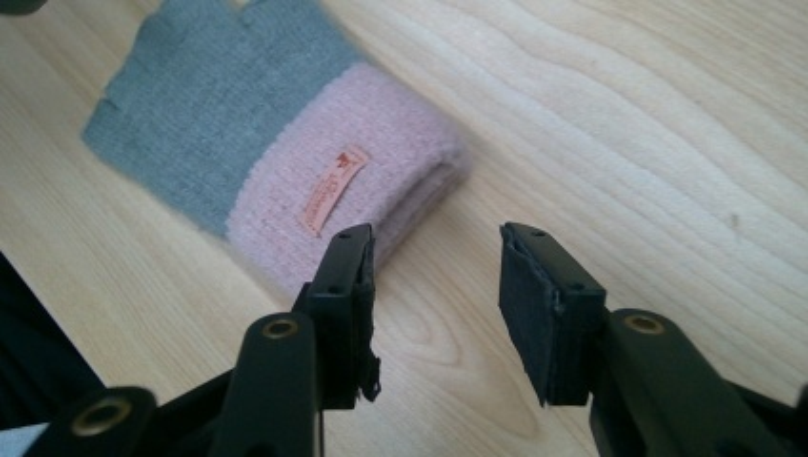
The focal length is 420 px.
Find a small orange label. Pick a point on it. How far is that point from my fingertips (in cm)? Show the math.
Where the fingertips would meet: pixel (436, 252), depth ≈ 11.2 cm
Small orange label: pixel (334, 187), depth ≈ 14.9 cm
Forward = object depth - fingertip depth = 14.9 - 11.2 = 3.7 cm
Right of the fingertips ≈ -3.4 cm
Down from the fingertips ≈ -2.1 cm
Straight-line distance = √(forward² + right² + down²) = √(3.7² + (-3.4)² + (-2.1)²) = 5.4 cm
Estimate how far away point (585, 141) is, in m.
0.155
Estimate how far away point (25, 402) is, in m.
0.197
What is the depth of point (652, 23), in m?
0.156
